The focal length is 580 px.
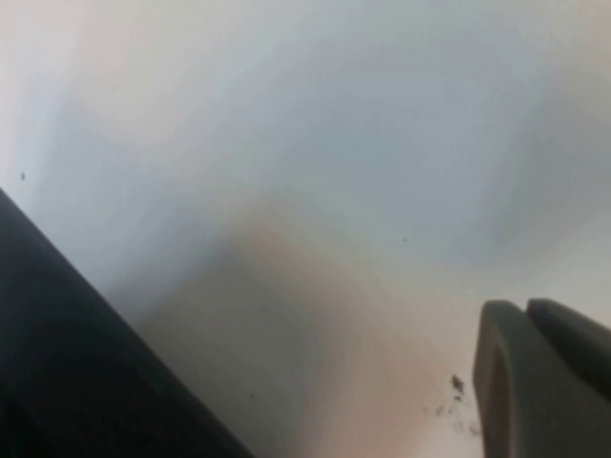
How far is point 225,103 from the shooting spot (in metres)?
0.259

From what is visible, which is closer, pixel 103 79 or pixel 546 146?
pixel 546 146

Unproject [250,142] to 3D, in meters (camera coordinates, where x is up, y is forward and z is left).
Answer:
(0.043, 0.252, 0.023)

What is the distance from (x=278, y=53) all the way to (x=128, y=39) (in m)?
0.091

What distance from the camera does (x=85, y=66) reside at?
30.6 cm

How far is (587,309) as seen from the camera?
183 millimetres

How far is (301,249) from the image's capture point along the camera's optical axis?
23.7 cm

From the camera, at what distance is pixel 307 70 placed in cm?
23.9

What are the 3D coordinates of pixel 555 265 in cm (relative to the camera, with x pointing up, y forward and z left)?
(-0.8, 18.9, -8.1)

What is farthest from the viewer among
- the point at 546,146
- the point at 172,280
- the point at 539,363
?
the point at 172,280

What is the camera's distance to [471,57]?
205 mm

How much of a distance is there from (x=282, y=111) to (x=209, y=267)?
7.6 centimetres

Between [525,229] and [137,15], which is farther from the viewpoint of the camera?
[137,15]

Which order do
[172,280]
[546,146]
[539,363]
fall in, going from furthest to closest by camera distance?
[172,280]
[546,146]
[539,363]

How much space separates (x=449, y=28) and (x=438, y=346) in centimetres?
11.4

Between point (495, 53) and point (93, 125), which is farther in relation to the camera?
point (93, 125)

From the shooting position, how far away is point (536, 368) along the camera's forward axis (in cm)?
7.9

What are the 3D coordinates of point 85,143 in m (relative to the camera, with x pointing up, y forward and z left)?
(0.051, 0.304, 0.114)

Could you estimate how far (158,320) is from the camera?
0.273 metres

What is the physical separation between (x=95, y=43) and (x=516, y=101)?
21.5 cm

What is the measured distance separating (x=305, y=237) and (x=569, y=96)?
0.107 metres

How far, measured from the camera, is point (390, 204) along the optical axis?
0.717 feet

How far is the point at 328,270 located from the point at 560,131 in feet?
0.316
